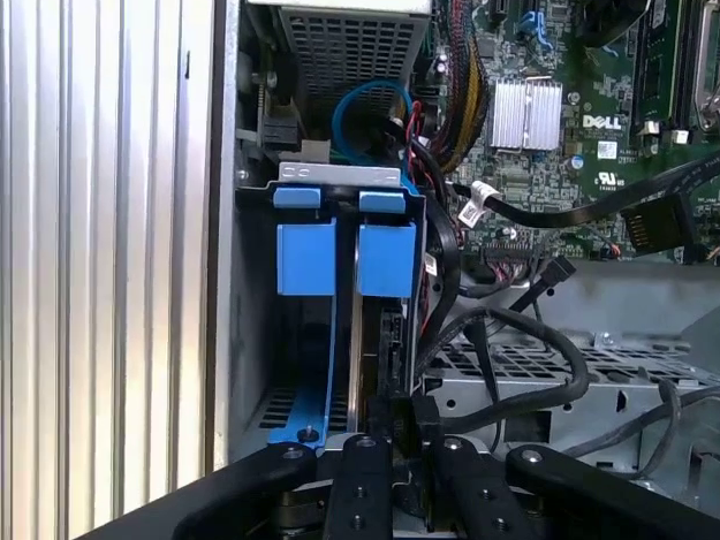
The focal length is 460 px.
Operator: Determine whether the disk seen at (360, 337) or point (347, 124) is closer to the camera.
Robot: the disk seen at (360, 337)
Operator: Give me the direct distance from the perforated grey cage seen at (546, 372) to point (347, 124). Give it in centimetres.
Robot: about 17.1 cm
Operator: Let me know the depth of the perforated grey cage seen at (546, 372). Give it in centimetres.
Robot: about 24.8 cm
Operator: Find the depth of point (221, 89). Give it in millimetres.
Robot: about 149 mm
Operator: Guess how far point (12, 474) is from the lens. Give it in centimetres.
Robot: about 32.3 cm
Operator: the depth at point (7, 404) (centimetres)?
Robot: about 32.0 cm
